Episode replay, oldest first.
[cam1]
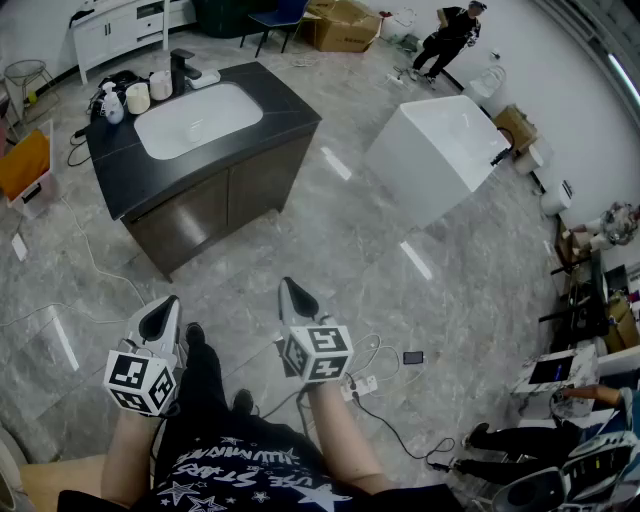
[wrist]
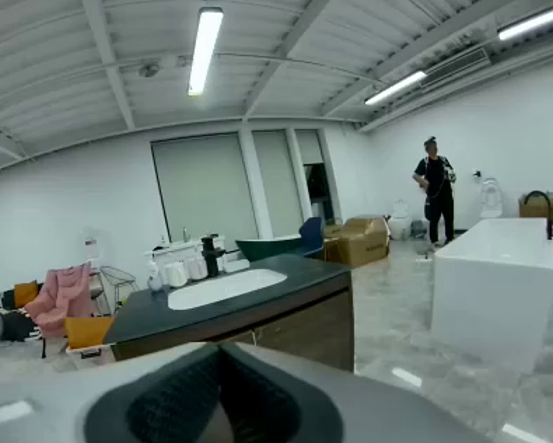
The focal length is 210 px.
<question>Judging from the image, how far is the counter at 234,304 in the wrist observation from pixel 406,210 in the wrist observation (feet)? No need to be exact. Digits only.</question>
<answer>16</answer>
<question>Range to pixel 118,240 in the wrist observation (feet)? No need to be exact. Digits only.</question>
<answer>8</answer>
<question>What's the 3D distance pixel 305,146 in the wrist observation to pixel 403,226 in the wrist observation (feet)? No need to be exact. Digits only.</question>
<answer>9</answer>
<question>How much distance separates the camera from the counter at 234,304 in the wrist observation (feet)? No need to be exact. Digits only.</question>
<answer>2</answer>
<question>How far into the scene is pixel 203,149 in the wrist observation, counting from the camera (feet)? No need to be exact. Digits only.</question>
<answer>11</answer>
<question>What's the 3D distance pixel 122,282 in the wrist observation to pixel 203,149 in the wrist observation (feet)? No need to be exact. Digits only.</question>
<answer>9</answer>
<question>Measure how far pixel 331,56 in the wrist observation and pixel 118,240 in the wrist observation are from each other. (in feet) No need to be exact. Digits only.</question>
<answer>14</answer>
